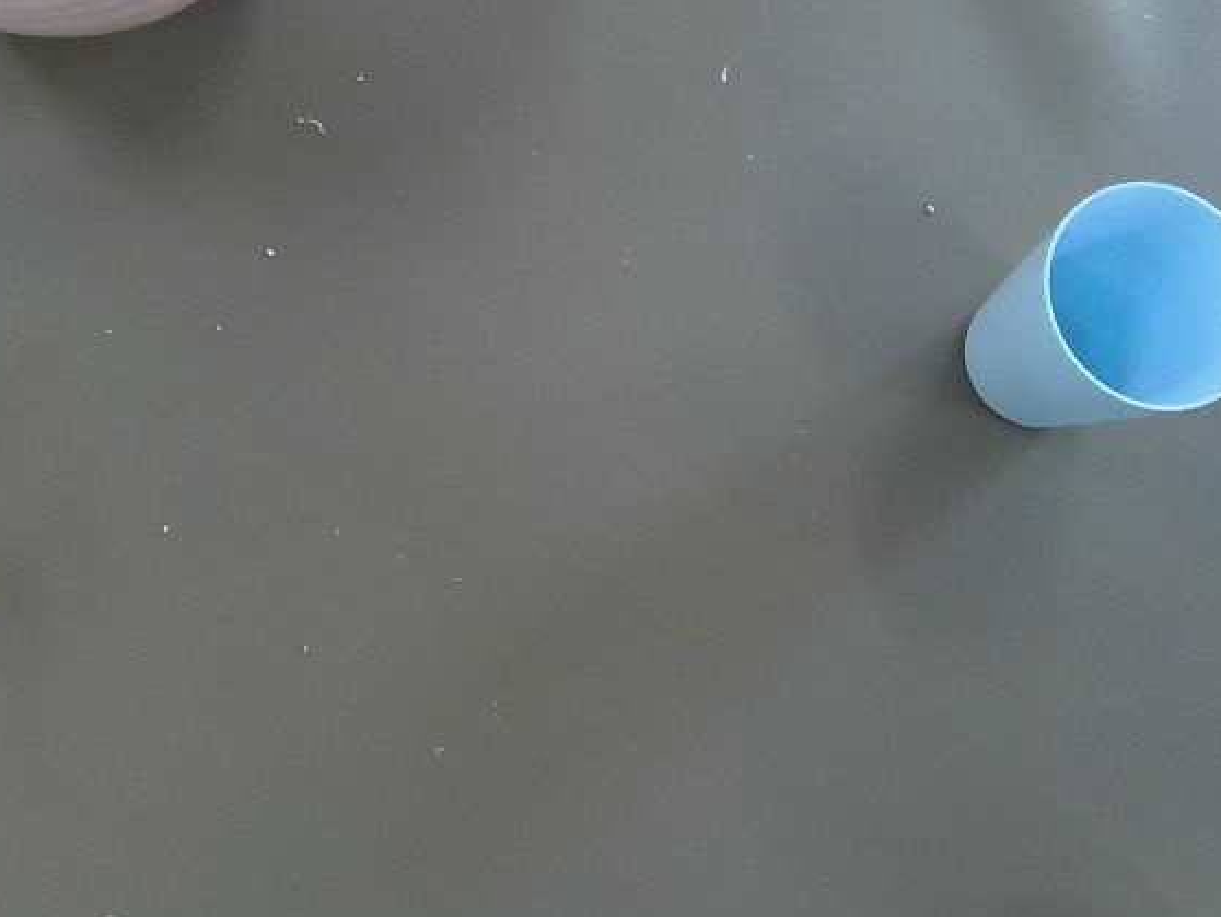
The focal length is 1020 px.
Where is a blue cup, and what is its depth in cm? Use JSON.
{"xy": [1134, 316], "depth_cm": 37.7}
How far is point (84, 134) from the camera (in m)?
0.384
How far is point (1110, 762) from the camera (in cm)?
38.2
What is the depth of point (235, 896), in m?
0.345
